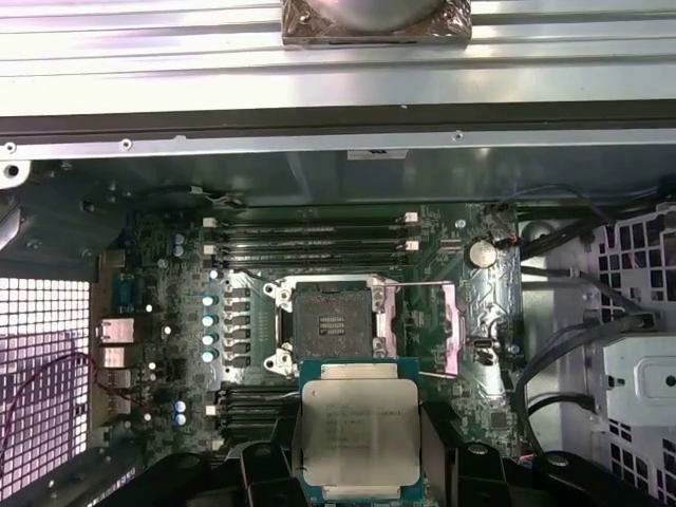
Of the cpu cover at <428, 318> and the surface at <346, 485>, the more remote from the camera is the cpu cover at <428, 318>.
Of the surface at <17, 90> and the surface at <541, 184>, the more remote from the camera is the surface at <17, 90>.
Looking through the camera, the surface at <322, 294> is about 31 cm away.
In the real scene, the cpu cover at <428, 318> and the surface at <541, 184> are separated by 12 cm, point to point.
